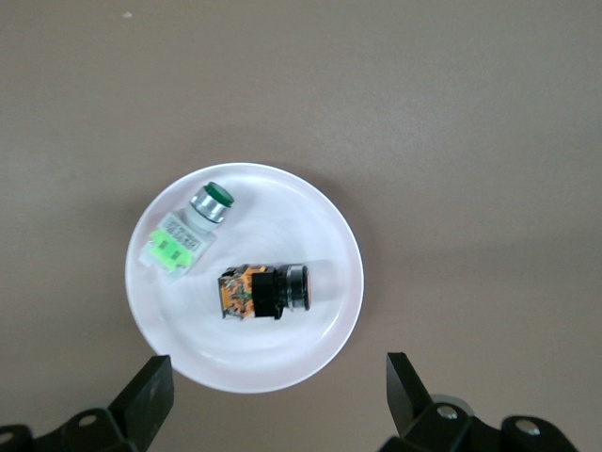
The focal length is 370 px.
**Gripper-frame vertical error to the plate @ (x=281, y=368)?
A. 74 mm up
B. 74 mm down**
B. 74 mm down

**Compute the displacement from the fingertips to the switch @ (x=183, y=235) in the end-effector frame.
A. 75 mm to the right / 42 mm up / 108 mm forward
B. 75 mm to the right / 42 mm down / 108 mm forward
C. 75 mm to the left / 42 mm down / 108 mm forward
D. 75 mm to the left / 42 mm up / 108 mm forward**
D. 75 mm to the left / 42 mm up / 108 mm forward

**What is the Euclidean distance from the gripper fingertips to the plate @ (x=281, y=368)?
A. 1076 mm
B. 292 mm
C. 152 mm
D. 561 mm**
C. 152 mm

